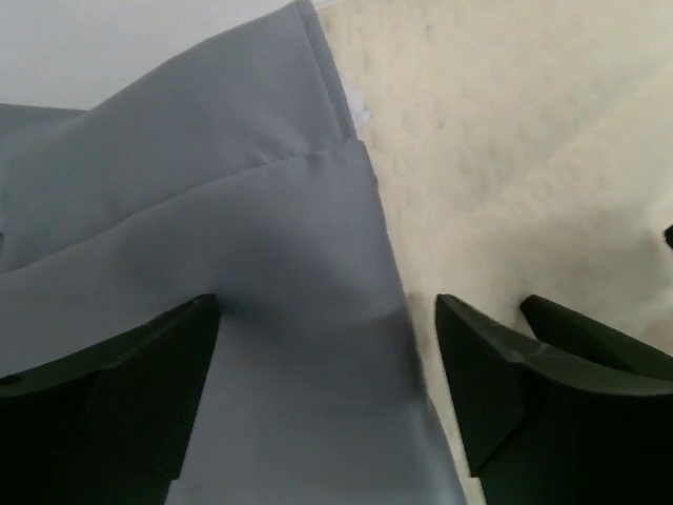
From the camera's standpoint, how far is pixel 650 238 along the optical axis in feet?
0.675

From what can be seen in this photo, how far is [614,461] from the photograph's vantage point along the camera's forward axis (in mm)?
60

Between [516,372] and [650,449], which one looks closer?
[650,449]

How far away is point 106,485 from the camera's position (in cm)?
8.5

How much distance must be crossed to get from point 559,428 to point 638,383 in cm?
1.5

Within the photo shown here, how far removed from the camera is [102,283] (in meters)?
0.149

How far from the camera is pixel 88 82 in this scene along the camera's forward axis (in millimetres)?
223

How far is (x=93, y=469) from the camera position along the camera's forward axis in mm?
81

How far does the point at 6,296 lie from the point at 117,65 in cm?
14.3

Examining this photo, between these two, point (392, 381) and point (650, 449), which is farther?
point (392, 381)

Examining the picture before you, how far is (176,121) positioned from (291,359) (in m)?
0.097

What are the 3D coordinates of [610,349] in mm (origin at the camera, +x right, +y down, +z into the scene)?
(92, 31, 138)

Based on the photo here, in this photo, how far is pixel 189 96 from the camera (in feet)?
0.492

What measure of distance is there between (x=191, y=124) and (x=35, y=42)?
142 millimetres

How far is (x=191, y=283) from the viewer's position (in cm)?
14.9

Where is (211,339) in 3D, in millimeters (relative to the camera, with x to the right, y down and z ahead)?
(-47, 30, 151)

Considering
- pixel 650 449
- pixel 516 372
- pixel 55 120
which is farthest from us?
pixel 55 120
